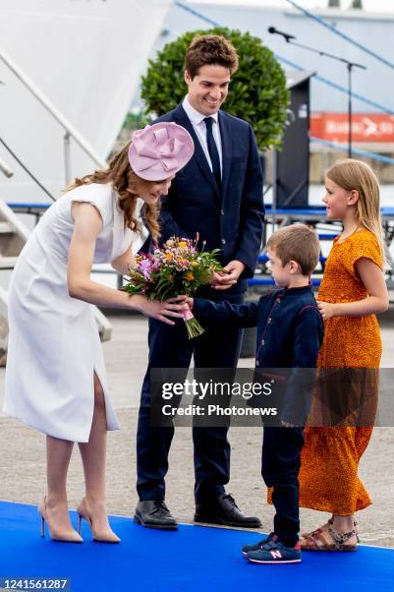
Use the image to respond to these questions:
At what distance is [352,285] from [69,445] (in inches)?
45.6

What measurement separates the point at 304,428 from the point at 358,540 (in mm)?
566

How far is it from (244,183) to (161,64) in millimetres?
7338

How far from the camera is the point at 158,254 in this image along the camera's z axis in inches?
183

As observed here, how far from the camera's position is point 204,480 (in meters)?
5.34

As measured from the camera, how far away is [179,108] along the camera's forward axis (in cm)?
537

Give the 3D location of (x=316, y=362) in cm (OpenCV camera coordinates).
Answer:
(42, 23, 477)

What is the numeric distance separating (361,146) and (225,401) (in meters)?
49.3

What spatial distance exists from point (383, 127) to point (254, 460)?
50.6 meters

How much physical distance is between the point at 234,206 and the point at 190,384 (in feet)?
2.48

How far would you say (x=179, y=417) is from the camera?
23.2ft

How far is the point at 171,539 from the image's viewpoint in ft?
16.4

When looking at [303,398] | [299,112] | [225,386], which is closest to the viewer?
[303,398]

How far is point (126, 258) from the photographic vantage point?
5.01m

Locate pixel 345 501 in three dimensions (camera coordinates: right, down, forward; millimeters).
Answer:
(530, 732, 4886)

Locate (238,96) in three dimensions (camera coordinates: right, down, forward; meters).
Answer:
(0.37, -1.76, 12.13)

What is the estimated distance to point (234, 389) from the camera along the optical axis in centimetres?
565

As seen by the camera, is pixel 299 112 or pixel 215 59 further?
pixel 299 112

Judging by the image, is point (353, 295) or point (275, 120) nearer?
point (353, 295)

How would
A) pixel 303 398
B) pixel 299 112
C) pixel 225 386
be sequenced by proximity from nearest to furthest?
1. pixel 303 398
2. pixel 225 386
3. pixel 299 112

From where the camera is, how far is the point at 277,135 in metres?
12.7

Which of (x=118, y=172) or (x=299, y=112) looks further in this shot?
(x=299, y=112)

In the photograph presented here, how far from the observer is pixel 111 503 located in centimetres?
562
